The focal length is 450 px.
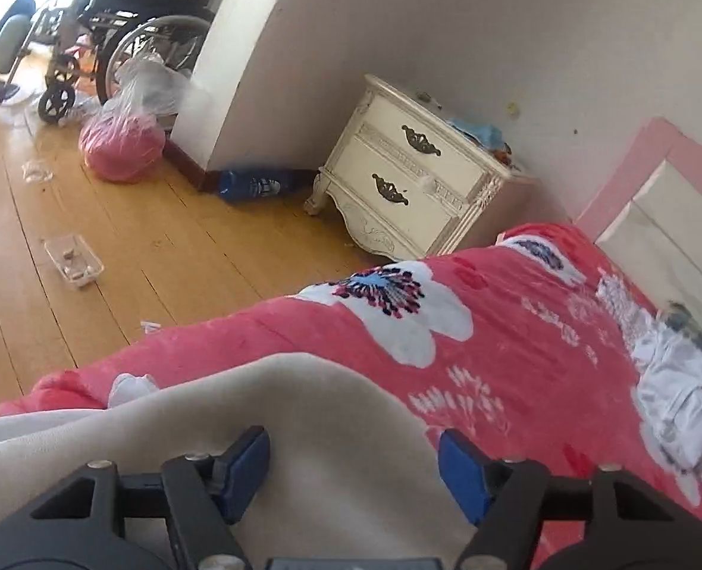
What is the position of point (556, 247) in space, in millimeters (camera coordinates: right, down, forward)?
(509, -103, 1030)

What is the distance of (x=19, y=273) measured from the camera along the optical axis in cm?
83.2

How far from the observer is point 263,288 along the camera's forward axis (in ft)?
3.81

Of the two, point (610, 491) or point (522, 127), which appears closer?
point (610, 491)

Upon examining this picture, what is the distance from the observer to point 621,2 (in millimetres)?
1076

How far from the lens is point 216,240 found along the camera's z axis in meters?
1.23

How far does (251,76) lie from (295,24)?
200 millimetres

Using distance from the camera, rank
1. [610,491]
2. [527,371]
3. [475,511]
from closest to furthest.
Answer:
1. [610,491]
2. [475,511]
3. [527,371]

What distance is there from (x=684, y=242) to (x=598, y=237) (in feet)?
0.93

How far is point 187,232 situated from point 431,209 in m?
0.70

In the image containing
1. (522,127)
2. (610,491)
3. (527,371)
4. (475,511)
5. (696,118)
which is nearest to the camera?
(610,491)

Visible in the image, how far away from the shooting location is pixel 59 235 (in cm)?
96.9

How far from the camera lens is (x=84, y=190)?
1.13m

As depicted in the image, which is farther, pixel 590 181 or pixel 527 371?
pixel 590 181

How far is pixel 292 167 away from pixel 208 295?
2.280ft

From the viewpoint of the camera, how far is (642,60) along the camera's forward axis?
109.4cm

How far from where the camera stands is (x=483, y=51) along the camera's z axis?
4.678ft

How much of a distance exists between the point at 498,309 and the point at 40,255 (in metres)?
1.01

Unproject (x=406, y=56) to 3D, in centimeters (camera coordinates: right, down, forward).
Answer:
(20.1, -85.4, 149.7)

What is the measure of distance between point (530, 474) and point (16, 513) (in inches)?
4.28

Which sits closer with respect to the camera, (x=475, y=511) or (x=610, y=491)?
(x=610, y=491)

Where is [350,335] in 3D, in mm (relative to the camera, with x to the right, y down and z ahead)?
(-1, 40, 354)

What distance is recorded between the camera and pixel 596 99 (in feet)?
4.04
